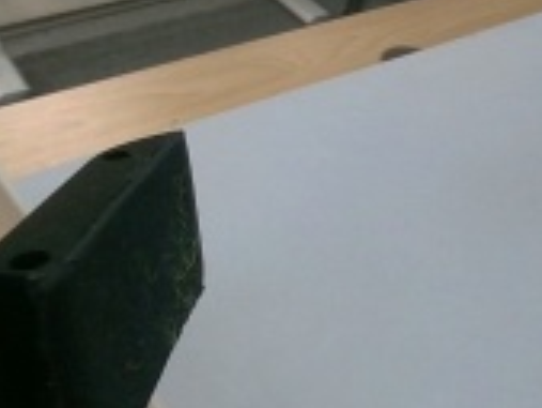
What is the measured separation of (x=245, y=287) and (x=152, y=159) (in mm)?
279

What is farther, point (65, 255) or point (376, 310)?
point (376, 310)

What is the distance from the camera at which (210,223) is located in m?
0.407

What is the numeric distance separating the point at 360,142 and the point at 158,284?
0.380 metres

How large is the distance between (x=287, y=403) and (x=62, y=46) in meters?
1.694

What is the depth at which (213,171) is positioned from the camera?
0.440 m

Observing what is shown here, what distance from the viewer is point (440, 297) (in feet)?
1.200

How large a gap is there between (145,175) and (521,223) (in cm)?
35.9

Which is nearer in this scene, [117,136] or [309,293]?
[309,293]

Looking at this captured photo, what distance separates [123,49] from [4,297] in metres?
1.865

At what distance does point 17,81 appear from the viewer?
1.656 meters

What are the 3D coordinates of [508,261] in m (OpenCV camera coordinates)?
(0.137, 0.033, 0.387)

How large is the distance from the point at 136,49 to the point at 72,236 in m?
1.858

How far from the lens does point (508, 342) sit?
13.55 inches

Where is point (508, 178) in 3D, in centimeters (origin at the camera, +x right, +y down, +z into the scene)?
(15.7, -1.8, 44.3)

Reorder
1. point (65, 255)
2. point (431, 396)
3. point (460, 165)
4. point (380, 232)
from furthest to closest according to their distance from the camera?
point (460, 165)
point (380, 232)
point (431, 396)
point (65, 255)

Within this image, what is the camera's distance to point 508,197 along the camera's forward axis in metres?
0.428

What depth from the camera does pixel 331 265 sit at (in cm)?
38.3

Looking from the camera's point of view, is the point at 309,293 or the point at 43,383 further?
the point at 309,293

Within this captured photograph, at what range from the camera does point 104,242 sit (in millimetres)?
83

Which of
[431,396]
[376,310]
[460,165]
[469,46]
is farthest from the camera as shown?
[469,46]

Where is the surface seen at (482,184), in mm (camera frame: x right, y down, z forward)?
(137, -13, 436)

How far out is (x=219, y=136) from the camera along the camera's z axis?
468 mm
